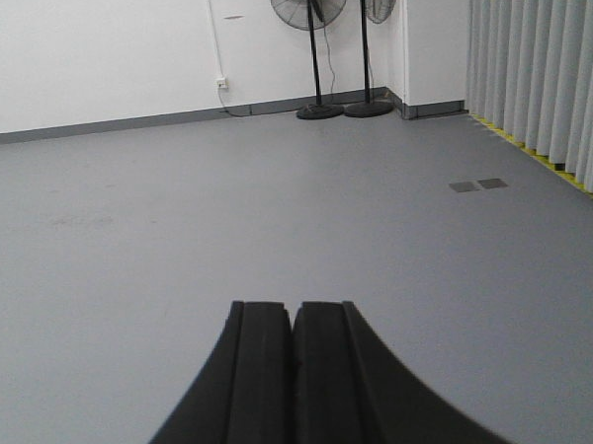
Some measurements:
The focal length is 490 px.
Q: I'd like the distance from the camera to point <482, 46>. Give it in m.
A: 2.982 m
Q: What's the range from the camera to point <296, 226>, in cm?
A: 220.5 cm
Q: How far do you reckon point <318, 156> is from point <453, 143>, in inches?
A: 31.7 in
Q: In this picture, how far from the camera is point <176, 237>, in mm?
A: 2242 mm
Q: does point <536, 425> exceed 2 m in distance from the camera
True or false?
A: False
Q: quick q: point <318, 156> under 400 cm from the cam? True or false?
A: True
